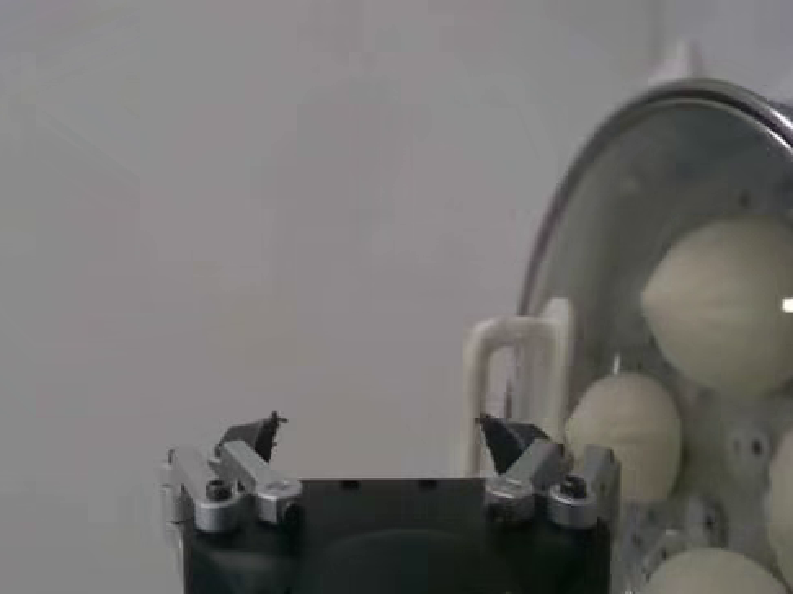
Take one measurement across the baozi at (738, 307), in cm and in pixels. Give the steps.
Actual size ≈ 7.2 cm
Edges: (702, 228), (776, 387)
Apparent size = √((776 − 702)² + (387 − 228)²) = 175 px
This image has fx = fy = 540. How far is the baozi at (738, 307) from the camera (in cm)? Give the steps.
Depth = focal length × actual size / apparent size = 540 × 7.2 / 175 = 22.2 cm
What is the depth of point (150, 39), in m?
0.585
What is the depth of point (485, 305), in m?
0.575
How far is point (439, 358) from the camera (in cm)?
56.7
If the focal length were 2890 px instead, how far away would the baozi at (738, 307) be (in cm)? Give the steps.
Depth = focal length × actual size / apparent size = 2890 × 7.2 / 175 = 118.9 cm
